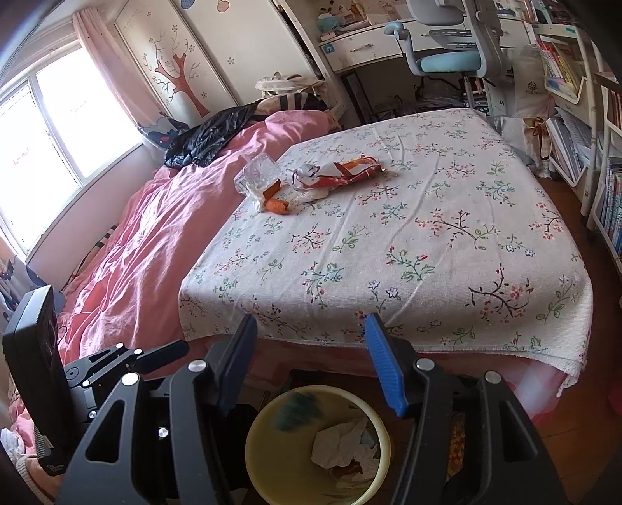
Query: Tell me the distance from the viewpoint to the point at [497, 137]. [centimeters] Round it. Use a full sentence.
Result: In camera coordinates, the point at [497, 137] has a depth of 26 cm.
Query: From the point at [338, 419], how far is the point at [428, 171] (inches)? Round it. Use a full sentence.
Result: As the crow flies, the point at [338, 419] to the point at [428, 171] is 19 in.
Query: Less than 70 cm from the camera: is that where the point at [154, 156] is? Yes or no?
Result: no
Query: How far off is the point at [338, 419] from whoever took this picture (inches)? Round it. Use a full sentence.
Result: The point at [338, 419] is at a depth of 17 in.
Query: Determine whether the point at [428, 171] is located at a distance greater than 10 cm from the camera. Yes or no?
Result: yes
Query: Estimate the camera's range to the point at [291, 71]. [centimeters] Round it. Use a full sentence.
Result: Looking through the camera, the point at [291, 71] is about 104 cm away.
